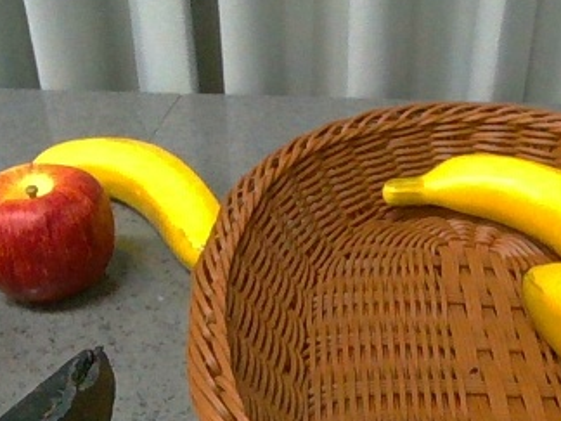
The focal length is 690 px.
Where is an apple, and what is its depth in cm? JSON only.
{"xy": [38, 217], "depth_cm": 34.4}
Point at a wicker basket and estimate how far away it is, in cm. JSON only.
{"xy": [392, 416], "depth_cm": 29.0}
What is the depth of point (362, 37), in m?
0.630
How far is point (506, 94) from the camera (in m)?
0.662
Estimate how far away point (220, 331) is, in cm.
25.0
